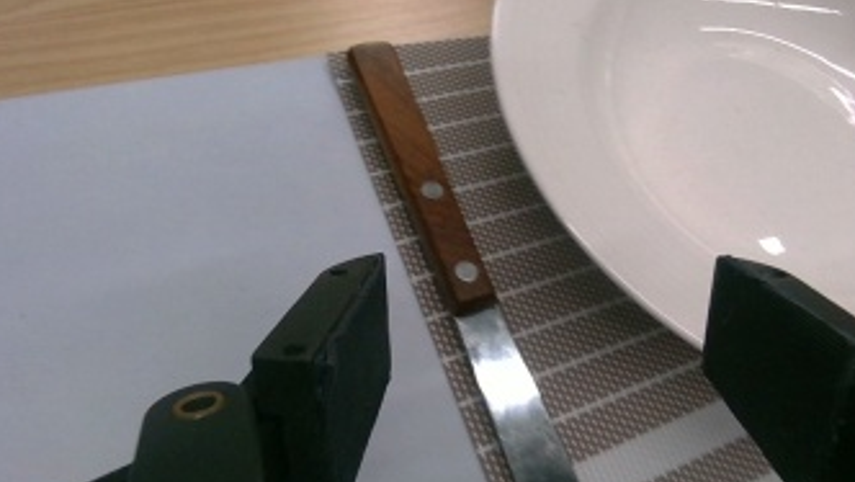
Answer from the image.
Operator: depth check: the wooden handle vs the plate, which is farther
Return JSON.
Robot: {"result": "plate"}
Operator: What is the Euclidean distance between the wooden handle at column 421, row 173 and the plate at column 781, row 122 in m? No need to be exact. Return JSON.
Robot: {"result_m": 0.14}
